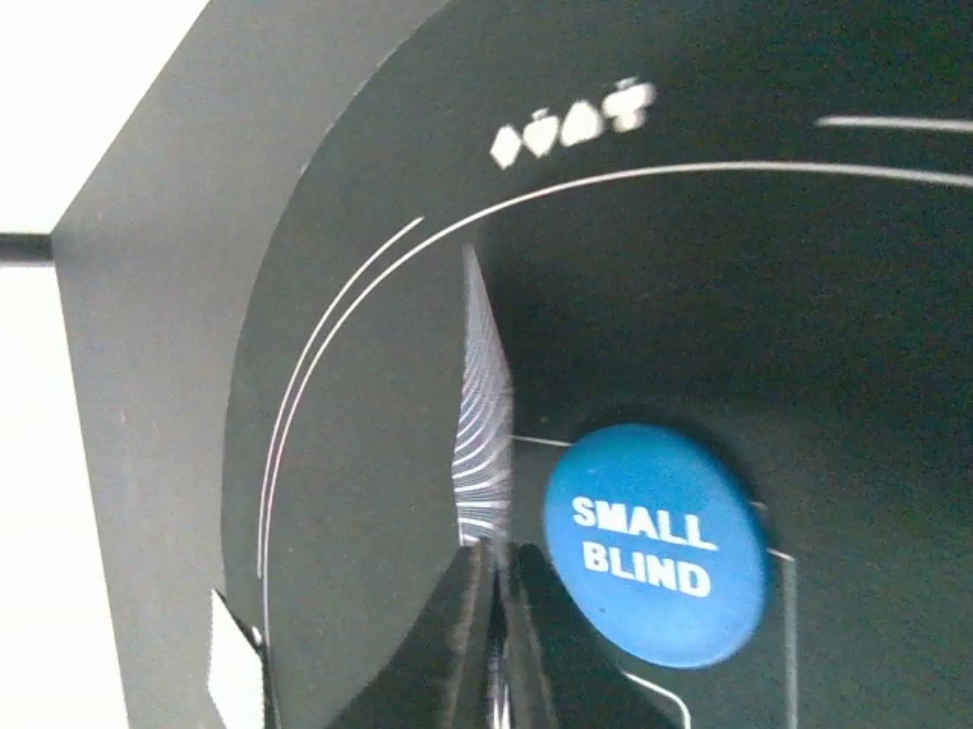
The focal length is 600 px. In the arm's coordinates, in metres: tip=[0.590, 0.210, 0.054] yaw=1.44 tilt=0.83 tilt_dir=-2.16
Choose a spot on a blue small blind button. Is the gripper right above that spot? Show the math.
Blue small blind button: pixel (656, 539)
Spot straight below the gripper: (617, 516)
Offset right in the image: about 0.008 m
Offset up in the image: about -0.003 m
Image right, in the arm's axes = (cos(yaw), sin(yaw)) = (cos(1.44), sin(1.44)) = (0.130, 0.991)
Image up, in the arm's axes = (-sin(yaw), cos(yaw)) = (-0.991, 0.130)
Move = offset right * image right + offset up * image up = 0.008 * (0.130, 0.991) + (-0.003) * (-0.991, 0.130) = (0.004, 0.008) m
Target = tip + move = (0.590, 0.210) + (0.004, 0.008) = (0.594, 0.218) m
Length of the move = sqrt(0.004^2 + 0.008^2) = 0.009 m
Lined up (within 0.02 m)? 0.009 < 0.02, so yes
